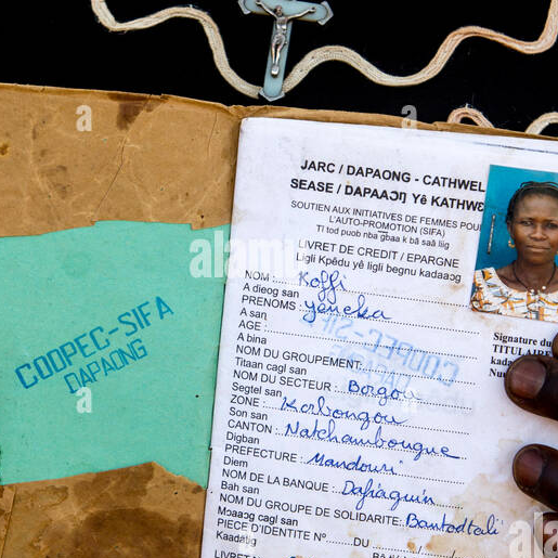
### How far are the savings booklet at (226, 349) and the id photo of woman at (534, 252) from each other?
approx. 0.090 meters

